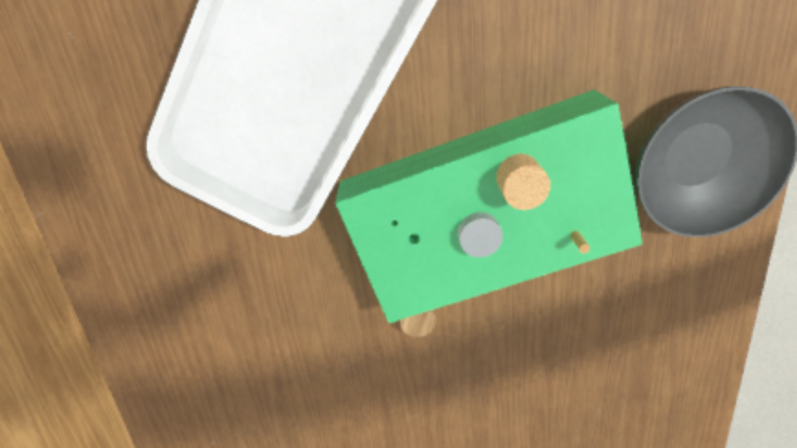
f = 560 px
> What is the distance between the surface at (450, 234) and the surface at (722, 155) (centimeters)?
21.5
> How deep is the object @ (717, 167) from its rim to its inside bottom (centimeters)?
2.8
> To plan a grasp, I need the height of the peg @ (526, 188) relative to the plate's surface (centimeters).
2.6
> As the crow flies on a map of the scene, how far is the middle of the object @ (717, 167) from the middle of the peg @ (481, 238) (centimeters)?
17.3
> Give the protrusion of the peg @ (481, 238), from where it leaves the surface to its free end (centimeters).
1.2
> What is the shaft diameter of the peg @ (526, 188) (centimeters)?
3.0
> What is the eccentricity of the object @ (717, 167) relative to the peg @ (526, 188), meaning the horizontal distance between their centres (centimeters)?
14.4
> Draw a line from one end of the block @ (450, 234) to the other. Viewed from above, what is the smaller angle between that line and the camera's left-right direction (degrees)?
20
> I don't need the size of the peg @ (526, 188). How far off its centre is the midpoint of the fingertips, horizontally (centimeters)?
8.9
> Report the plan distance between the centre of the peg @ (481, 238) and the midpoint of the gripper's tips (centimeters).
9.5
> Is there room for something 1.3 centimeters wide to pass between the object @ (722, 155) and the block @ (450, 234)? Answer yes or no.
No
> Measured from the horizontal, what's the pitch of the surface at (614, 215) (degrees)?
0
